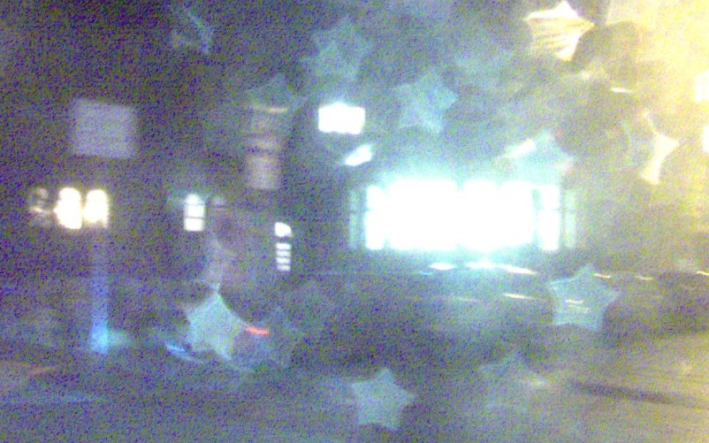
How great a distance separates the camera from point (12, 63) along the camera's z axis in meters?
30.1

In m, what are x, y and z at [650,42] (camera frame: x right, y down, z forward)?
(21.54, -12.73, 67.32)

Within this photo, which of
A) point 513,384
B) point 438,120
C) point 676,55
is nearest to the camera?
point 513,384

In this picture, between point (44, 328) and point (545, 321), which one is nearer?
point (44, 328)

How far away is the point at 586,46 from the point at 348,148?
17584 mm

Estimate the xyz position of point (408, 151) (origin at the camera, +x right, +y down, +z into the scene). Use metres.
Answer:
(1.97, -2.50, 33.04)

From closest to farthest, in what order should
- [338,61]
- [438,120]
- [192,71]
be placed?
[192,71] → [438,120] → [338,61]

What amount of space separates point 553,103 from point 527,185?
37.6 ft

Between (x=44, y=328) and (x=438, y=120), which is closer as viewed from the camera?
(x=44, y=328)

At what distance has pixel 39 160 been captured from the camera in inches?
1115

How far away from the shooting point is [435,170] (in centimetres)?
3229

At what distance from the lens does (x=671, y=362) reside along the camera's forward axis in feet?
47.5

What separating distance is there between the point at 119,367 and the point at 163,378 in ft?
2.45

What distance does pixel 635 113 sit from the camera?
150 feet

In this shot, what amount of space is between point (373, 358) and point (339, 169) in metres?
21.8

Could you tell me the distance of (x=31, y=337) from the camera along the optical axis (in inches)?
509

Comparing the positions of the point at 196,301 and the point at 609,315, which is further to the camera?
the point at 609,315

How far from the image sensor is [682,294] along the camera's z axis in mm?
21925

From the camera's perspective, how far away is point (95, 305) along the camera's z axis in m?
12.4

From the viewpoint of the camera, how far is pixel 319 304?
1598 cm

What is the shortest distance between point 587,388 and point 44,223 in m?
21.4

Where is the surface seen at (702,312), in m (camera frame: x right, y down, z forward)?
(8.21, 2.12, 21.80)

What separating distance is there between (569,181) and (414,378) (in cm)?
2144
